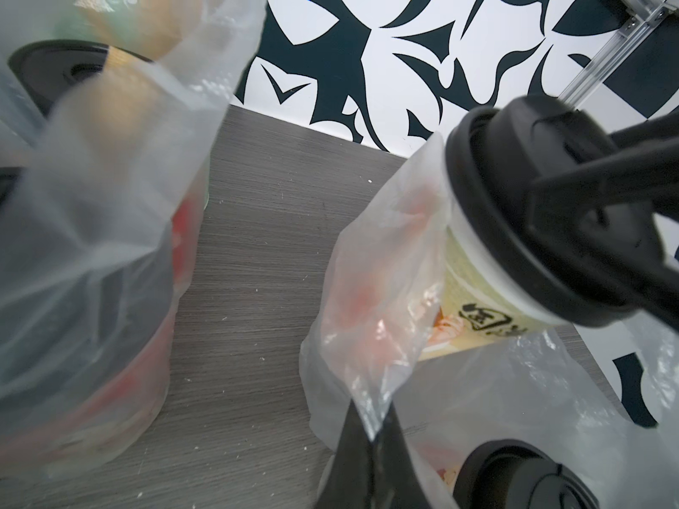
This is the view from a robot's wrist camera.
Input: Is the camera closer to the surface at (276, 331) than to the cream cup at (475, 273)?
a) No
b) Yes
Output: a
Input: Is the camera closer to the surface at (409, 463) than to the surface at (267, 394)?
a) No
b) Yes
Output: b
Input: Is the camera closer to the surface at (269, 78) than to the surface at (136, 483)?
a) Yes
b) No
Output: b
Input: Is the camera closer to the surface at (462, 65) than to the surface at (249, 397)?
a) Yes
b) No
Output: b
